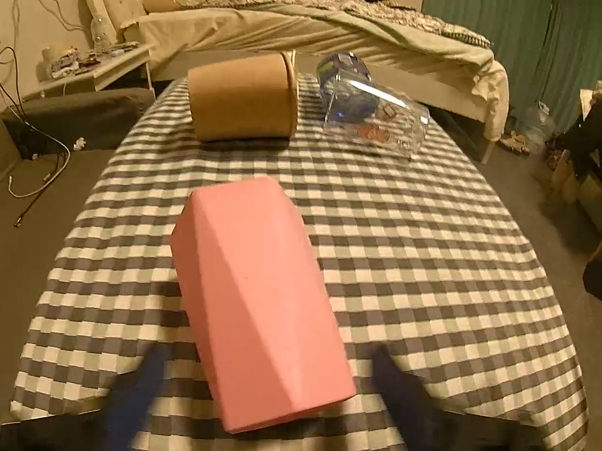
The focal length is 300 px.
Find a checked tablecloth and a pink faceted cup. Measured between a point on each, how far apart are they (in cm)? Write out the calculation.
Checked tablecloth: at (422, 265), depth: about 17.8 cm
Pink faceted cup: at (259, 293), depth: about 10.3 cm
Gap across the image: about 10.6 cm
Depth gap = 17.8 - 10.3 = 7.5 cm
Total distance = sqrt(gap across the image^2 + depth gap^2) = sqrt(10.6^2 + 7.5^2) = 13.0 cm
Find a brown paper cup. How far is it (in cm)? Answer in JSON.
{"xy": [242, 96], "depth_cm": 20.8}
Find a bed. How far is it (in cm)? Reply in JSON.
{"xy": [326, 34], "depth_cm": 96.5}
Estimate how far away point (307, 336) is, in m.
0.099
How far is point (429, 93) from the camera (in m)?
1.070
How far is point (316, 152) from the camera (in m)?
0.253
